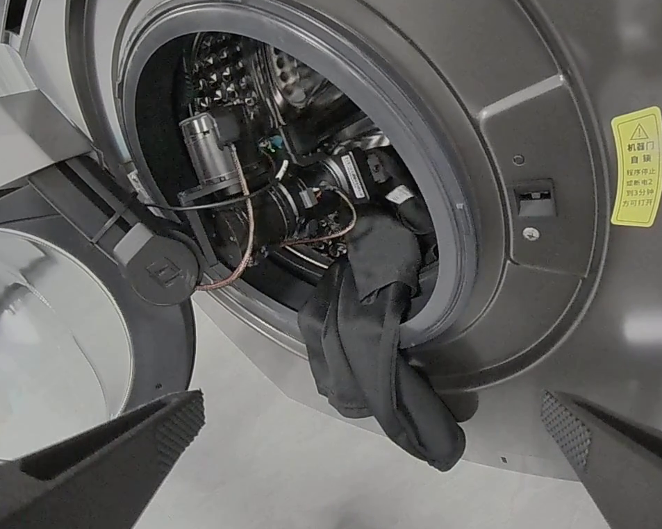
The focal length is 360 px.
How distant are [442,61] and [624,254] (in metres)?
0.122

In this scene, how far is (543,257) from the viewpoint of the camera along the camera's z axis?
171mm

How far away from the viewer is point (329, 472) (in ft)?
1.911

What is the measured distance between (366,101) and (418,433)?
0.300m

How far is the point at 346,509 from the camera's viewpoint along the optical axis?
1.713ft

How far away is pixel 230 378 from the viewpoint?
34.19 inches

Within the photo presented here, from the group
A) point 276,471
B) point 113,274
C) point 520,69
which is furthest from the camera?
point 276,471

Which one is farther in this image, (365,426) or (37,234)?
(365,426)

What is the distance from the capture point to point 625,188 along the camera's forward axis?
4.54 inches

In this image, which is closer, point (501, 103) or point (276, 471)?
point (501, 103)

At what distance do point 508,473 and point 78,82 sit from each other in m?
0.705

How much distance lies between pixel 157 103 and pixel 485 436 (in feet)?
1.579

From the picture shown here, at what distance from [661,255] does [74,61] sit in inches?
17.64

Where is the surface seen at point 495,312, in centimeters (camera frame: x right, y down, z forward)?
(10.7, 3.3, 22.2)

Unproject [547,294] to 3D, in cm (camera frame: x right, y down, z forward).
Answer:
(12.3, 2.0, 18.6)

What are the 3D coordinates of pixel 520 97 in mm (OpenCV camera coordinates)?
(74, -64, 120)

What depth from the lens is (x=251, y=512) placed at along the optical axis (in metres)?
0.581

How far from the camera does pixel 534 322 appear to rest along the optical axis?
8.21 inches

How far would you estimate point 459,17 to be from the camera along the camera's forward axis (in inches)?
4.29

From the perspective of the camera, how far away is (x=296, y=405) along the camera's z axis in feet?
2.370

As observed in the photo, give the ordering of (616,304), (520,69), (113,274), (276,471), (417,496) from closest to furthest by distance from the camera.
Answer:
(520,69), (616,304), (113,274), (417,496), (276,471)

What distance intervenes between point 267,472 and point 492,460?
15.90 inches

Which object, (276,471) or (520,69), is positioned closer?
(520,69)
